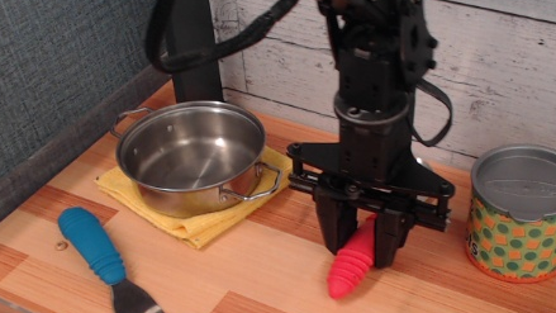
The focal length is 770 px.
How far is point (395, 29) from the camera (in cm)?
36.0
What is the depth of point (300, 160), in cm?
45.1
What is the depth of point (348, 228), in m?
0.49
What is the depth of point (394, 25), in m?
0.36
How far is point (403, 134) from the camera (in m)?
0.44
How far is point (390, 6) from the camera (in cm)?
34.3
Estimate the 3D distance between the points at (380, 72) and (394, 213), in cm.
8.9
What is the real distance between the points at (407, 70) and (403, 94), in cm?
1.9
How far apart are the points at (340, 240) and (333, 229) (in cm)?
1.3
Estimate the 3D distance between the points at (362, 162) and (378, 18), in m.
0.10
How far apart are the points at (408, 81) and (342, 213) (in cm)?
10.8
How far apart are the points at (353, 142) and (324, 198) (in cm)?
4.7
